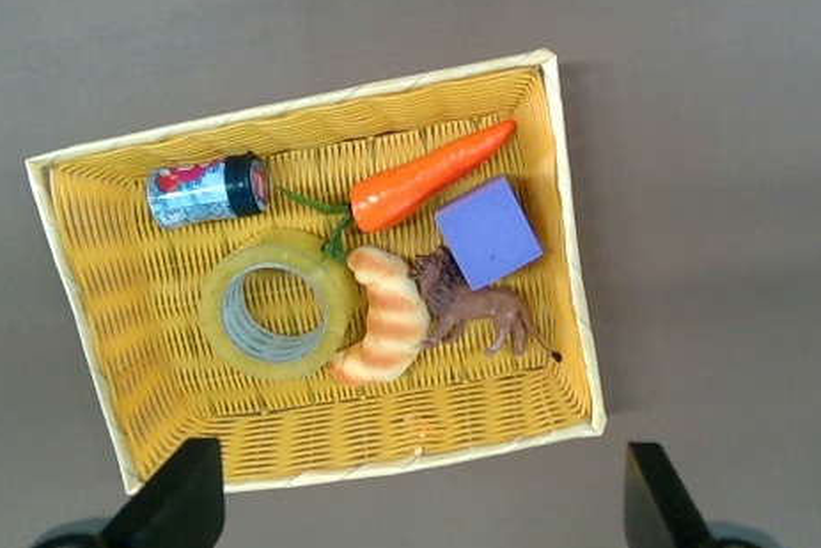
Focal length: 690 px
the tape lateral side relative to the gripper:
left
the tape distance from viewpoint:
54.1 centimetres
the yellow basket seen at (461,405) sideways correction:
right: 0.3 centimetres
